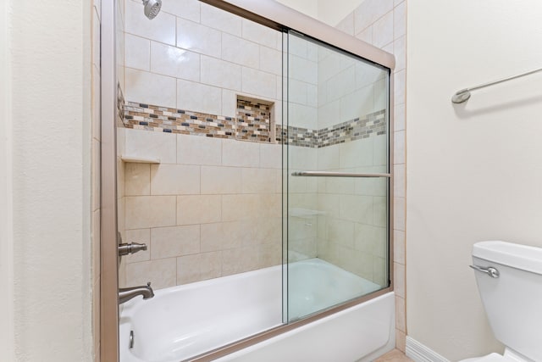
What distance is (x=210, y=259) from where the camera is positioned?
5.47ft

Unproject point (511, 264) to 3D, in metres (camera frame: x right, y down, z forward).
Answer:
(0.83, 0.29, 0.81)

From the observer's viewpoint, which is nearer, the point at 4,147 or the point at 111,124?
the point at 4,147

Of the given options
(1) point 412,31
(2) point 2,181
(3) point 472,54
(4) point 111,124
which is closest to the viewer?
(2) point 2,181

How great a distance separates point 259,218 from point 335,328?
0.90 meters

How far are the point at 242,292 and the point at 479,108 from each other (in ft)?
5.63

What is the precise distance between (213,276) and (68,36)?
1514mm

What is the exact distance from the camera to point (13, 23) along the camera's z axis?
494 millimetres

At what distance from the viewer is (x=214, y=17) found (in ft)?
5.49

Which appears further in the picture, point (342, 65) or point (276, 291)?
point (276, 291)

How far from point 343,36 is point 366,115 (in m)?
0.47

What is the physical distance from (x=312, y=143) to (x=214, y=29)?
1.15 meters

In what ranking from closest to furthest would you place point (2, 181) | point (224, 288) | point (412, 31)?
point (2, 181), point (412, 31), point (224, 288)

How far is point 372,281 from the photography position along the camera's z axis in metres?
1.47

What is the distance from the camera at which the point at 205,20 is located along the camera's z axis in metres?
1.64

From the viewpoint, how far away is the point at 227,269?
5.65ft

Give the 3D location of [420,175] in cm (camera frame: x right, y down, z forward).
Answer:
(84, -3, 133)

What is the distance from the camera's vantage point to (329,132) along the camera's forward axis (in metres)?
1.33

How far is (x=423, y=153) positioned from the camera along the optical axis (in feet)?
4.29

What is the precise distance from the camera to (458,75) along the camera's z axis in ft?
3.77

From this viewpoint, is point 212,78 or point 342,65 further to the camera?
point 212,78

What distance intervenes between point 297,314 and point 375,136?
1120mm

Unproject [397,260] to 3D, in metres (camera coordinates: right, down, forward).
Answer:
(0.78, 0.49, 1.46)
